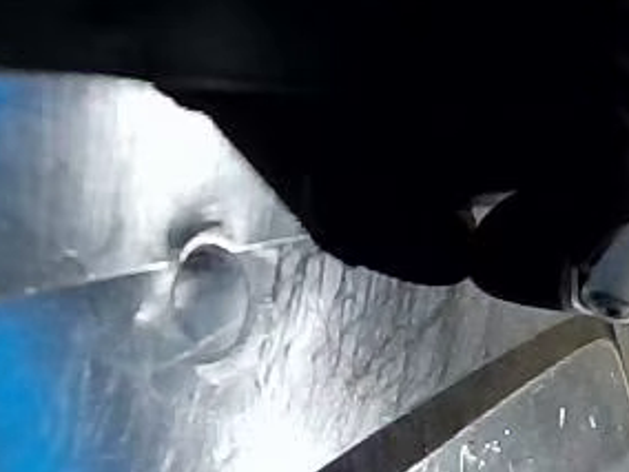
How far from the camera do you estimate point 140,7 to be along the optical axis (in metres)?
0.07

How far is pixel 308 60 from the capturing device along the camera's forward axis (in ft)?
0.27

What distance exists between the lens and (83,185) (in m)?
0.06

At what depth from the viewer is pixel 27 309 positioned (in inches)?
2.20

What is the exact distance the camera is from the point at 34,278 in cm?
5.7

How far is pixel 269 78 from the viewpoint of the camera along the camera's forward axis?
0.253 feet

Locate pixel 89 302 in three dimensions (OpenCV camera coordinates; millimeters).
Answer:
(-20, 6, 60)

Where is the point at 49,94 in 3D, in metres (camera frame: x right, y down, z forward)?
(-0.023, -0.012, 0.062)

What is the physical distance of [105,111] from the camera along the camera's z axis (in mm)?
65

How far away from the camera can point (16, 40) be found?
0.200 feet

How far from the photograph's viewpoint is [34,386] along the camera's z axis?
0.179 ft
